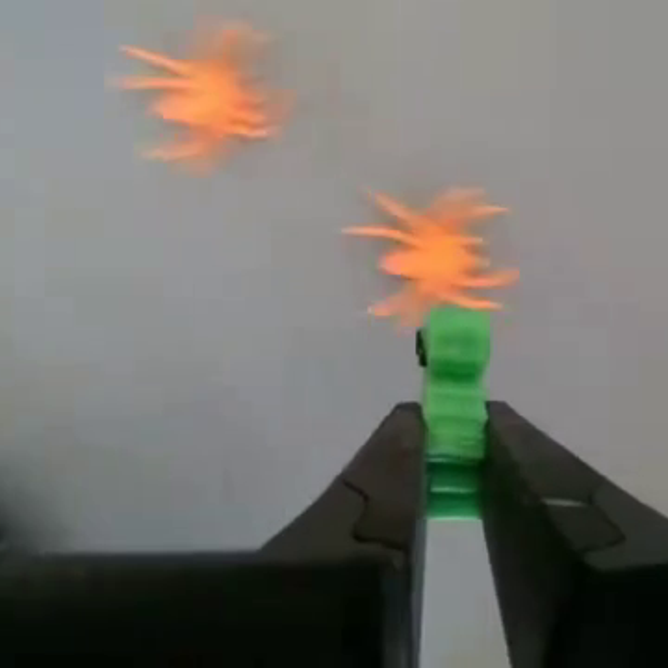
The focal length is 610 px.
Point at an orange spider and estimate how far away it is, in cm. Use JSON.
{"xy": [208, 101], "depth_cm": 14.0}
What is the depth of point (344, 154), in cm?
13.9
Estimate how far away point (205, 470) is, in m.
0.152
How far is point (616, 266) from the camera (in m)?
0.138
